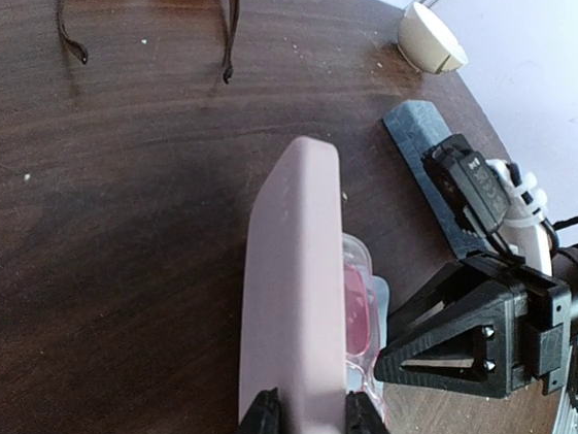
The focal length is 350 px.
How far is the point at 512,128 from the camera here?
601 mm

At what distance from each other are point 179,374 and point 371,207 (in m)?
0.181

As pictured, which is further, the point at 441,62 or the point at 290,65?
the point at 441,62

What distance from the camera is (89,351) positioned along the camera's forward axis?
0.122 meters

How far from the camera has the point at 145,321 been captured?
0.464 feet

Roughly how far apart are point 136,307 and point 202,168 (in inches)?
3.36

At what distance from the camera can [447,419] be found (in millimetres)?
216

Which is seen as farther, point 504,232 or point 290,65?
point 290,65

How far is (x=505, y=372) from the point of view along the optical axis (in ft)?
0.474

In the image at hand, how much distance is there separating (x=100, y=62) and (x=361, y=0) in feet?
1.414

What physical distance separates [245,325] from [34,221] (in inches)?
4.28

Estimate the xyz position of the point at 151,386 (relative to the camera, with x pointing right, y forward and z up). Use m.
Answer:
(-0.060, 0.131, -0.072)

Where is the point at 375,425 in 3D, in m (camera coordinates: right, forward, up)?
(0.020, 0.069, -0.049)

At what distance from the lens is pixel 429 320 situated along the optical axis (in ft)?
0.536

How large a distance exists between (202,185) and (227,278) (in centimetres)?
5.3

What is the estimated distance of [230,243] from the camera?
182 millimetres

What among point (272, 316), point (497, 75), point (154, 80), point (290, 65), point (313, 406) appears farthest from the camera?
point (497, 75)

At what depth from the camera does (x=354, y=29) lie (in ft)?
1.281

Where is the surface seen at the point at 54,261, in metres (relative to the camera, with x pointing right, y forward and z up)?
(-0.103, 0.128, -0.018)

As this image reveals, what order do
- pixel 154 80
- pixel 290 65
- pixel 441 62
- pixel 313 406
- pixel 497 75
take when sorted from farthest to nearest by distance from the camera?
pixel 497 75 > pixel 441 62 > pixel 290 65 > pixel 154 80 > pixel 313 406

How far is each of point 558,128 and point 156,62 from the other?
0.708 meters

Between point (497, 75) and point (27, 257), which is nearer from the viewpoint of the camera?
point (27, 257)

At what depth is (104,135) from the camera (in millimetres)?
164
